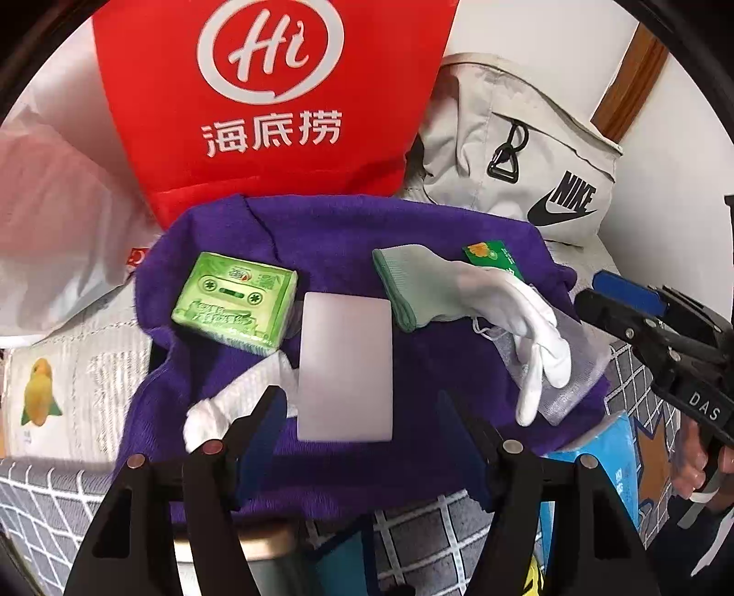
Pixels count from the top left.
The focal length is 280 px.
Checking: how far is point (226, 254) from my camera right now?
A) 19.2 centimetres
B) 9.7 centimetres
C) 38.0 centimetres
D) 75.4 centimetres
A)
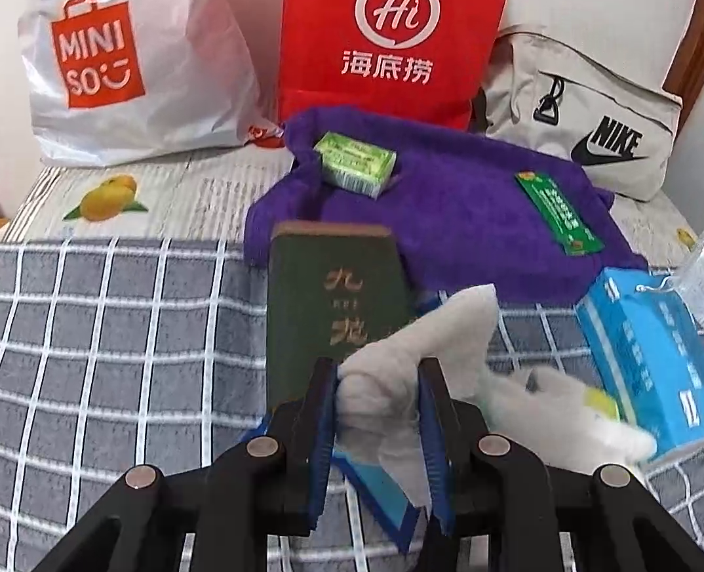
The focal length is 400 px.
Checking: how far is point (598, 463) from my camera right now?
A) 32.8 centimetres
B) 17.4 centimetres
B)
